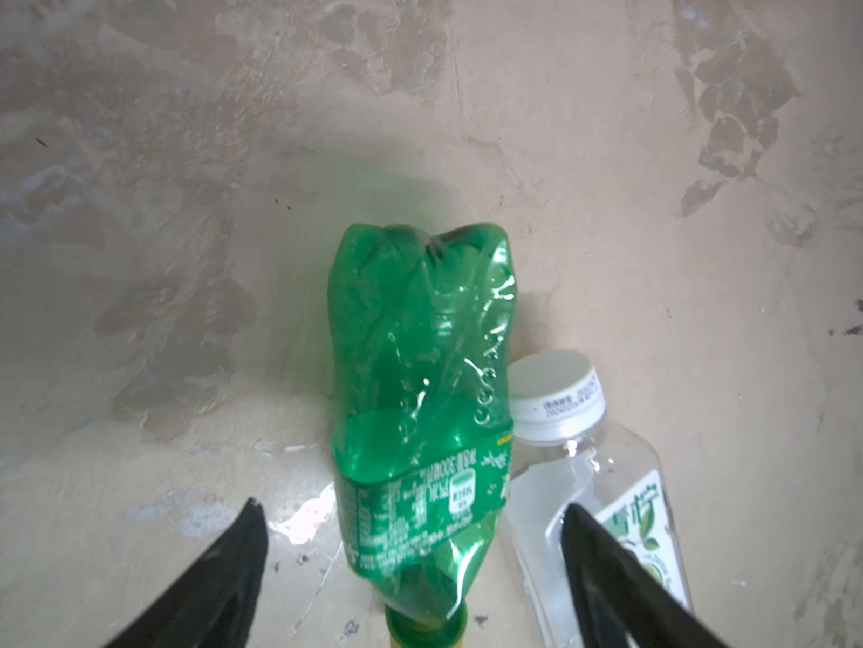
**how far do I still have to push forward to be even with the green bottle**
roughly 0.010 metres

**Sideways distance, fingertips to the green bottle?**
right by 0.005 metres

